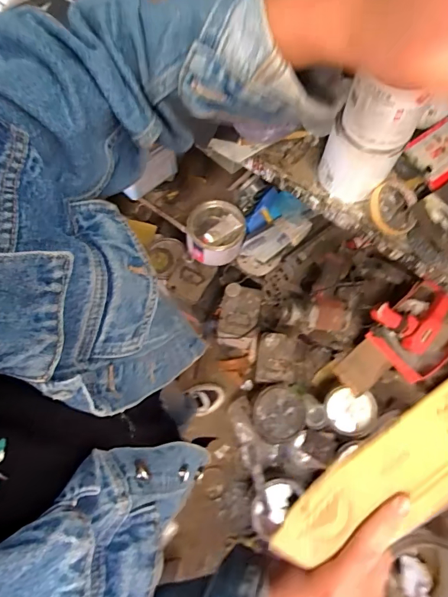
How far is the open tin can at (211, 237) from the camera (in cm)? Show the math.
Endpoints: (215, 200), (215, 267)
Actual size: about 18.0 cm
Size in the image = 267 - 200 = 67 px
Focal length: about 410 px
Distance = focal length * actual size / size in the image = 410 * 18.0 / 67 = 110.1 cm
